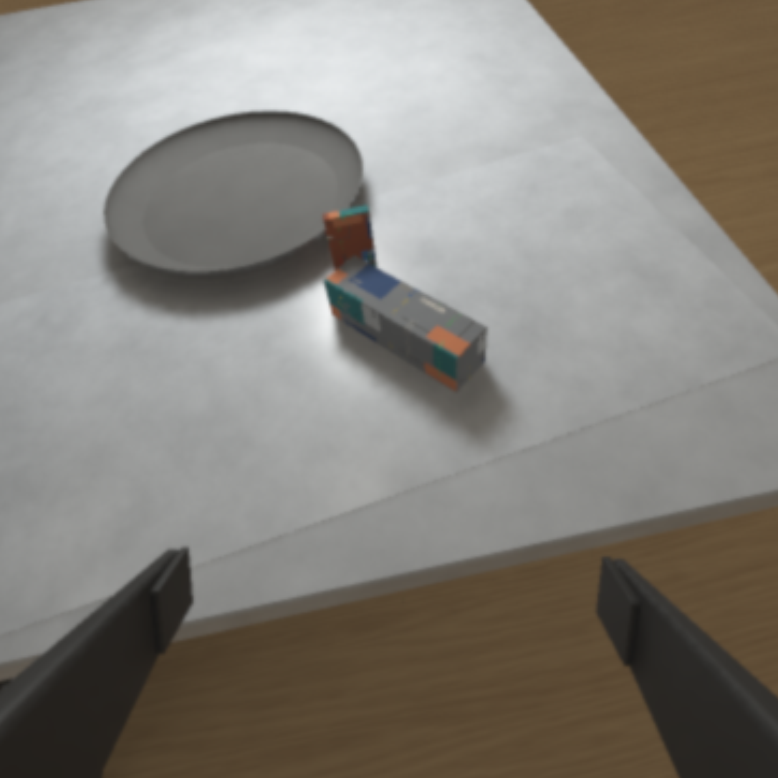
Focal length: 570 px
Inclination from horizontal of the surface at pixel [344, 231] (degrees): 90 degrees
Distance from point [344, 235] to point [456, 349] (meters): 0.14 meters
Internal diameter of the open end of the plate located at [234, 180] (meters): 0.25 meters
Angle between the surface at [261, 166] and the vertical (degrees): 90 degrees
